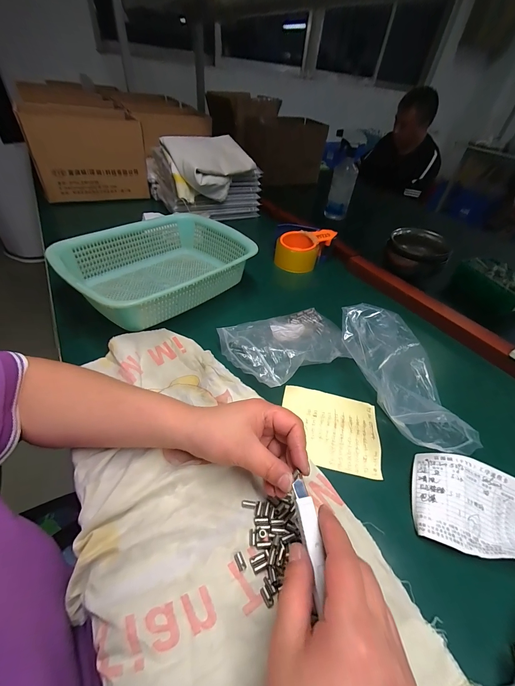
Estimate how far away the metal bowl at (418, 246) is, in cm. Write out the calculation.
Edges: (389, 236), (449, 254)
Actual span ≈ 14.3 cm
Apparent span = √((449 − 389)² + (254 − 236)²) = 63 px
Focal length ≈ 280 px
Depth = focal length × actual span / apparent span = 280 × 14.3 / 63 = 63.6 cm
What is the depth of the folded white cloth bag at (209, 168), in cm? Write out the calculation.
Edges: (164, 136), (221, 202)
Actual span ≈ 22.8 cm
Apparent span = √((221 − 164)² + (202 − 136)²) = 87 px
Depth = focal length × actual span / apparent span = 280 × 22.8 / 87 = 73.4 cm
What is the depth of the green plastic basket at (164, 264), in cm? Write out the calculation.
Edges: (76, 291), (258, 246)
Actual span ≈ 33.5 cm
Apparent span = √((258 − 76)² + (291 − 246)²) = 187 px
Depth = focal length × actual span / apparent span = 280 × 33.5 / 187 = 50.2 cm
